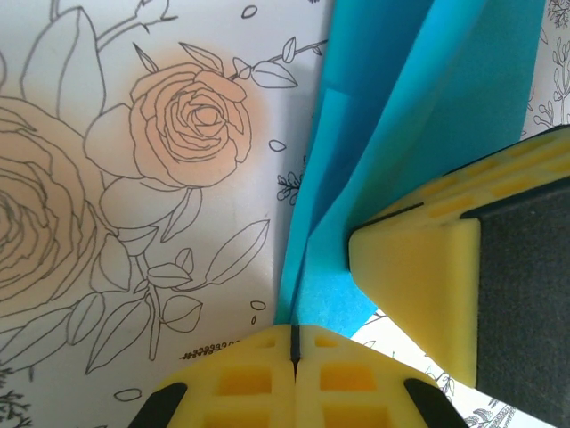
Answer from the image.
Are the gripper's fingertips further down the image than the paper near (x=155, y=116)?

yes

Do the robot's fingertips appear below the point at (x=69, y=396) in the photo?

no

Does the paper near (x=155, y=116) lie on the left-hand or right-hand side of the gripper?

left

